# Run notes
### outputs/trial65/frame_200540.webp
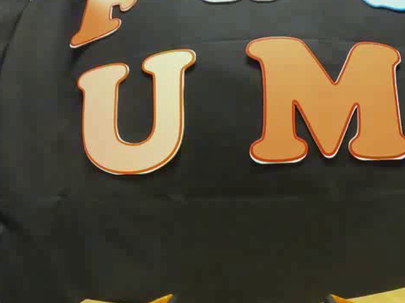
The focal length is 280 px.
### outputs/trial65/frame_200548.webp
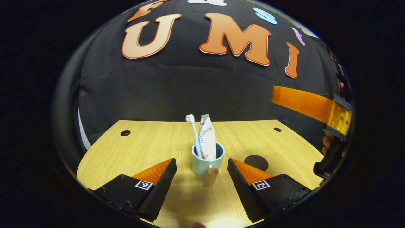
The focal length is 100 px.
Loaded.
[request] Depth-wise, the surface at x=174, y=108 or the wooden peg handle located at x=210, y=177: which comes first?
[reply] It's the wooden peg handle located at x=210, y=177.
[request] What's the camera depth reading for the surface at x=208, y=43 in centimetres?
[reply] Maybe 38.7 cm.
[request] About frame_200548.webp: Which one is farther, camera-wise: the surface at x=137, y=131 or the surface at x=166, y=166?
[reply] The surface at x=137, y=131, it's more distant.
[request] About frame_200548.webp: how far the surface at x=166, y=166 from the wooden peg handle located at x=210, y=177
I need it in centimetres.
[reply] They're about 12.1 cm apart.
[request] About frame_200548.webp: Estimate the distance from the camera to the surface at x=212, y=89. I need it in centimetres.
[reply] 53.4 cm from the camera.
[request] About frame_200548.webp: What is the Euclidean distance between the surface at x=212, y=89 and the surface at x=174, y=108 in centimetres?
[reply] Close to 24.7 cm.
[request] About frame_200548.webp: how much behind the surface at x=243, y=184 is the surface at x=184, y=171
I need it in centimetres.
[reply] 19.8 cm.
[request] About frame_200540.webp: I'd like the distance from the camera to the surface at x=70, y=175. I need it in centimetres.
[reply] Roughly 71.8 cm from the viewpoint.
